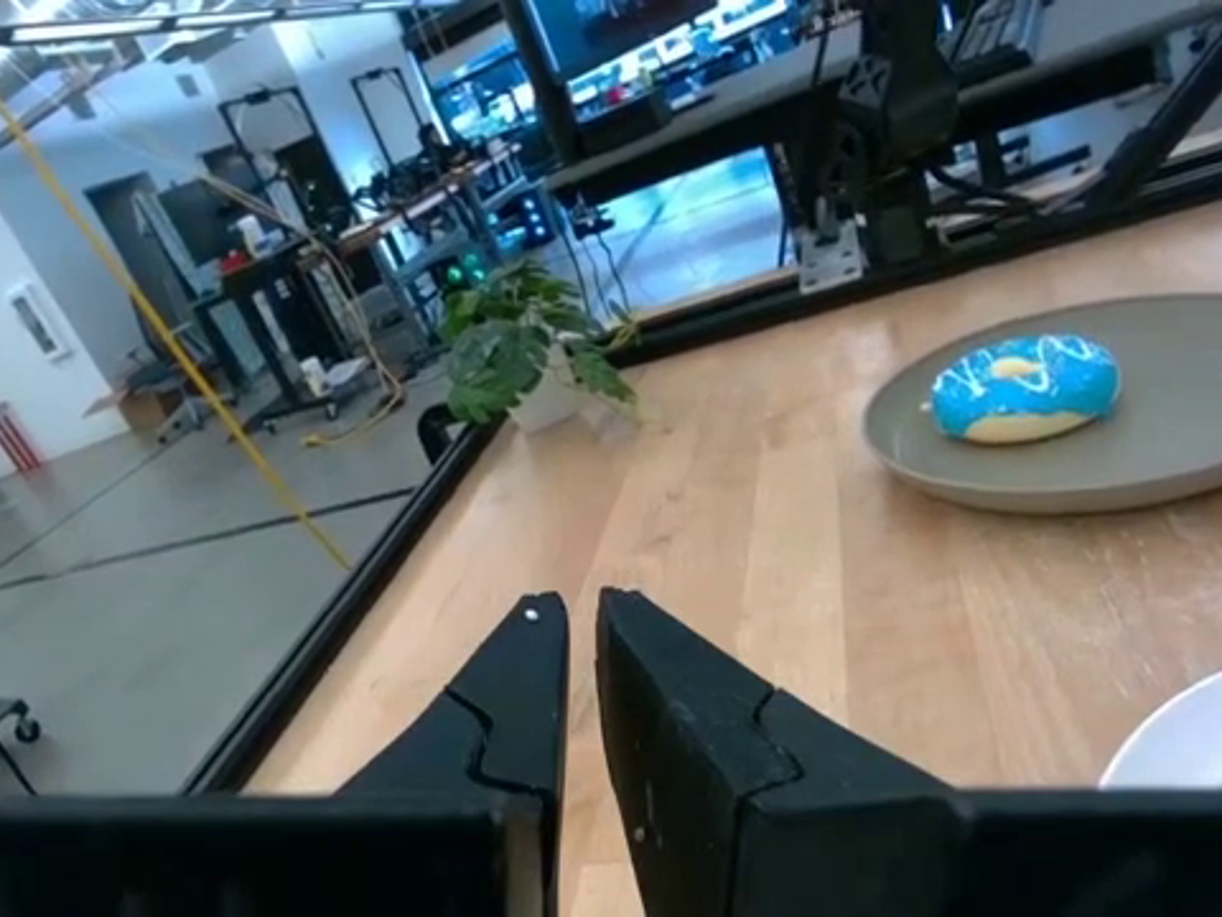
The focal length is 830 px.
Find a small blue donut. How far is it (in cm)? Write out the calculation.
Location: (1029, 385)
Edges: (1016, 341), (1032, 439)
Size in the image = √((1032 − 1016)² + (439 − 341)²) = 99 px
Real size ≈ 5.0 cm
Depth = focal length × real size ÷ size in the image = 830 × 5.0 ÷ 99 = 41.9 cm
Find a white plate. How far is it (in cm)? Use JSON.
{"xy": [1220, 739], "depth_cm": 23.1}
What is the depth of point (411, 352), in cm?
473.2
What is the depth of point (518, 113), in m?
4.337
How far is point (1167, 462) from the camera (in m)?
0.350
